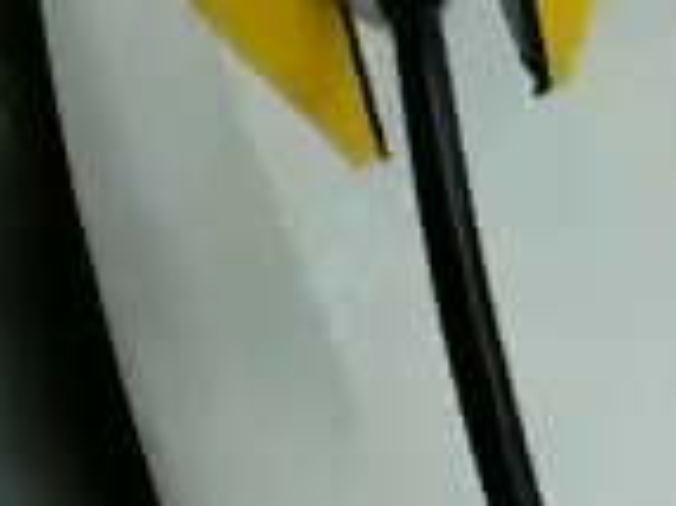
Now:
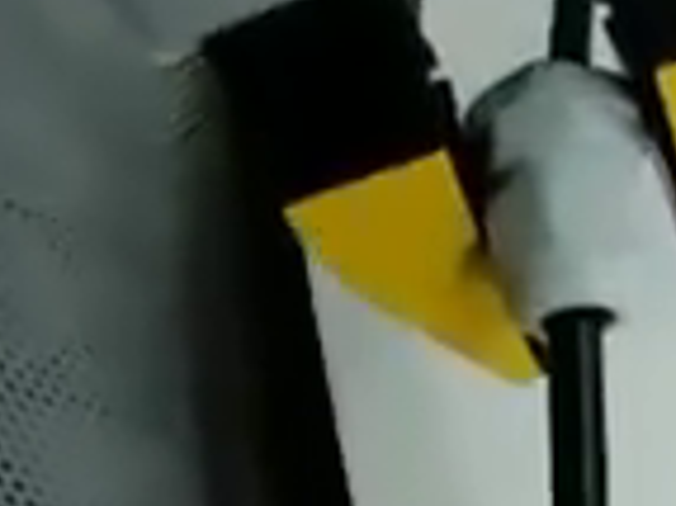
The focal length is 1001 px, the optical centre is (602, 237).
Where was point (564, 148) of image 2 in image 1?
moved
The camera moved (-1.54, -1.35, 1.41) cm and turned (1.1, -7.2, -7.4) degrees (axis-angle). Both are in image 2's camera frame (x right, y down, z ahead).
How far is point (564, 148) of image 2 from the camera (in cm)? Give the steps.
In image 1: it moved, so can't triangulate
Depth ≈ 11.7 cm
